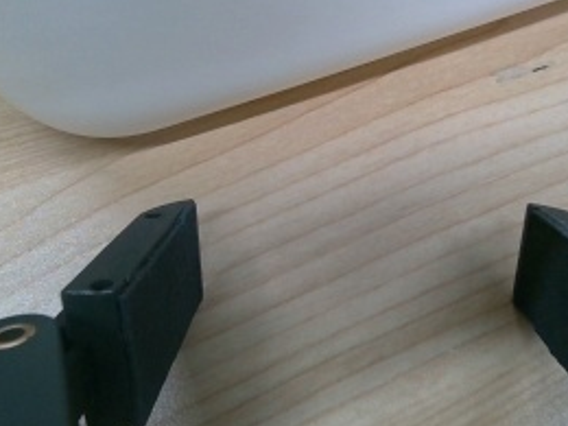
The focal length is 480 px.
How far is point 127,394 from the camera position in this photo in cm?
6.8

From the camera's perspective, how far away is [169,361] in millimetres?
79

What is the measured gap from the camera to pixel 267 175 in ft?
0.403

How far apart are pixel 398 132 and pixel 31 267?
97 mm

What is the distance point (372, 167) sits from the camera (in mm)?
122

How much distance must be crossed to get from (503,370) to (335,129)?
0.071 meters

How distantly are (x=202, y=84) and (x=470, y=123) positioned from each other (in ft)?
0.236

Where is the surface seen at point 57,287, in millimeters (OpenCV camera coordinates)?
(-52, 17, 112)

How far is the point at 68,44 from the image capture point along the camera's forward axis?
98mm

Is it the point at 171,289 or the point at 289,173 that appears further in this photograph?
the point at 289,173

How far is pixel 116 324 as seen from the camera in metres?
0.065

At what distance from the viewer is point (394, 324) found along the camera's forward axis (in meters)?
0.102

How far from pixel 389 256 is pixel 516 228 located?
0.105 ft

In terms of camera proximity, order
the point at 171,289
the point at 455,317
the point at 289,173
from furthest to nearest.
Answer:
the point at 289,173
the point at 455,317
the point at 171,289

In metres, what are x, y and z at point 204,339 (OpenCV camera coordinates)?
(-0.017, 0.027, 0.104)

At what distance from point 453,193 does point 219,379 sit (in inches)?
2.77

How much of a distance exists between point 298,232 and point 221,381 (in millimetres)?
37

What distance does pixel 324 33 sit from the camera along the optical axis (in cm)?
10.8

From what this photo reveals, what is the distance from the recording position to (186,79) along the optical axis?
10.9 centimetres

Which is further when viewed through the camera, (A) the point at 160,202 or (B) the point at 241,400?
(A) the point at 160,202

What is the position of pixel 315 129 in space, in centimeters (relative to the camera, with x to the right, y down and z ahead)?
(0.9, -2.3, 12.9)

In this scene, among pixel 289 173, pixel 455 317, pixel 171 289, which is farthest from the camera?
pixel 289 173
